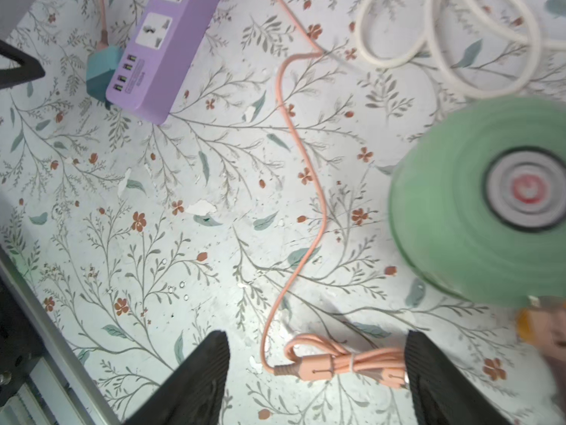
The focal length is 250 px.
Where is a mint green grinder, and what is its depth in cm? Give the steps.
Position in the image: (507, 200)
Edges: (512, 97), (512, 306)
Apparent size = 306 - 97 = 209 px
Real size ≈ 7.3 cm
Distance from the camera = focal length · real size / apparent size = 250 · 7.3 / 209 = 8.7 cm
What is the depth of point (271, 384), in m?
0.208
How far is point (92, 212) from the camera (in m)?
0.276
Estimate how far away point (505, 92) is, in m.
0.199
